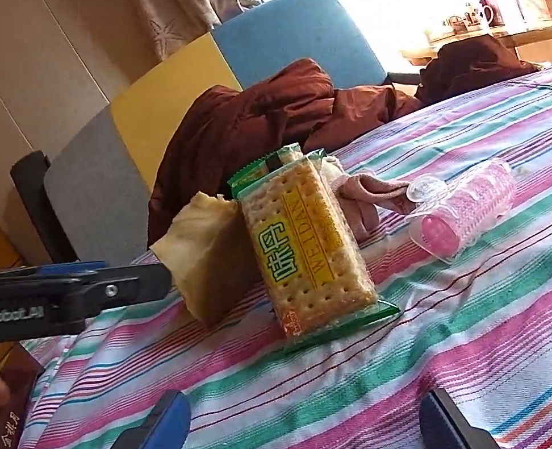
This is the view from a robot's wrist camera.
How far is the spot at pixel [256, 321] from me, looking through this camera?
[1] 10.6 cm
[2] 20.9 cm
[2]
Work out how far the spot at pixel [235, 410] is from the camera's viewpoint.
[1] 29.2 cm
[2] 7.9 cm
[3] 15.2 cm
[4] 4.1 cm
[3]
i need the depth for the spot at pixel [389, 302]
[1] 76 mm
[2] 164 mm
[2]
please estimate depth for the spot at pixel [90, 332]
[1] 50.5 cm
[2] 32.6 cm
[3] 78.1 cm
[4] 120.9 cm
[2]
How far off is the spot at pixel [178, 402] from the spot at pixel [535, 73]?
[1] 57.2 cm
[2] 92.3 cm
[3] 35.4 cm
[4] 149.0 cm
[1]
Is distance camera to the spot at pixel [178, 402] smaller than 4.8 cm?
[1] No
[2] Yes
[1]
